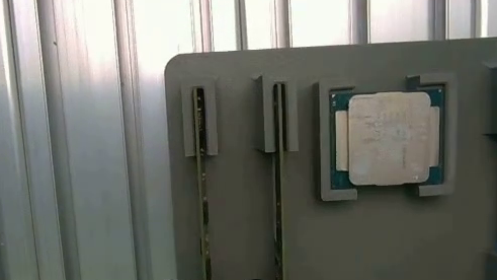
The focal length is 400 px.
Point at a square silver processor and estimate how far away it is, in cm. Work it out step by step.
Position in the image: (390, 142)
Edges: (389, 92), (389, 185)
Size in the image = 185 - 92 = 93 px
True size: about 4.4 cm
Depth = focal length * true size / size in the image = 400 * 4.4 / 93 = 18.9 cm
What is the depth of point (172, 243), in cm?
21.5
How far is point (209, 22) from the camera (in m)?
0.205
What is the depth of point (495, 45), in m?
0.196
